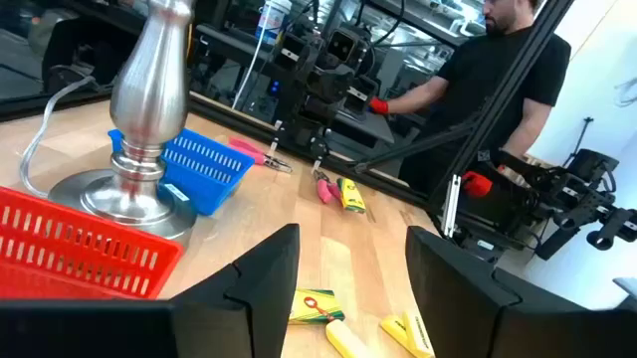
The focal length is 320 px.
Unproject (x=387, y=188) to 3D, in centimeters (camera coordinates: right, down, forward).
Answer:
(16.4, 1.5, 79.9)

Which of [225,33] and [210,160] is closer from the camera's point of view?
[210,160]

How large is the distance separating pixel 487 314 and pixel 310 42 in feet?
1.883

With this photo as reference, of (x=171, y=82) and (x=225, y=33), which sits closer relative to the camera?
(x=171, y=82)

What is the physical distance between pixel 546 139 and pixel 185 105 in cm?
390.8

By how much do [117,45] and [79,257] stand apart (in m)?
1.925

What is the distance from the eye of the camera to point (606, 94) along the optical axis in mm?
2949

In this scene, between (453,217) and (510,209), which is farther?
(510,209)

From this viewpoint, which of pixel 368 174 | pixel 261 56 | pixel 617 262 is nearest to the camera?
pixel 368 174

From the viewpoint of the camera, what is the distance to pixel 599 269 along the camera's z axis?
111.72 inches

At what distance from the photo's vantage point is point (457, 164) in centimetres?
76.7

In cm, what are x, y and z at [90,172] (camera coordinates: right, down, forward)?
(-23.2, -1.0, 32.0)

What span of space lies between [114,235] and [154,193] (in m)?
0.072

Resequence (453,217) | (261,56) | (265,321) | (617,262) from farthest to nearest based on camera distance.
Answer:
(617,262) → (261,56) → (453,217) → (265,321)

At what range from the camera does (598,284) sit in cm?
281.1

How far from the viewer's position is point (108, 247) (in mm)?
246

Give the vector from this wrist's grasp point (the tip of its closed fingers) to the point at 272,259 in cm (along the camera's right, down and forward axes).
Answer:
(-2.2, -0.1, -3.2)

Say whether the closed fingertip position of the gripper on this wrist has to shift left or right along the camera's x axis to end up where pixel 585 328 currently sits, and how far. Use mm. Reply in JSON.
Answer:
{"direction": "right", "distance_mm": 24}

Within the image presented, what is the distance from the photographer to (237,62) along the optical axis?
3.602ft

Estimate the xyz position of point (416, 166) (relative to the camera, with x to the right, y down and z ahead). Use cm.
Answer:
(26.0, -4.3, 88.1)

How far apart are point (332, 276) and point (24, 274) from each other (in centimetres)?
29.2

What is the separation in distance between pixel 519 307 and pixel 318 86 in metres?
0.534

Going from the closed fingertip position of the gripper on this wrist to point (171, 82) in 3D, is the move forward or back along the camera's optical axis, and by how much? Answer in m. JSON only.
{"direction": "forward", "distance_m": 0.151}

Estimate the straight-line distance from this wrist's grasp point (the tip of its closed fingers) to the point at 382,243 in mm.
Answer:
457

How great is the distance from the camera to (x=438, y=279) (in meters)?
0.081

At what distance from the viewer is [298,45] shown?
1.837 ft

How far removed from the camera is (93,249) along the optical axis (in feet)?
0.804
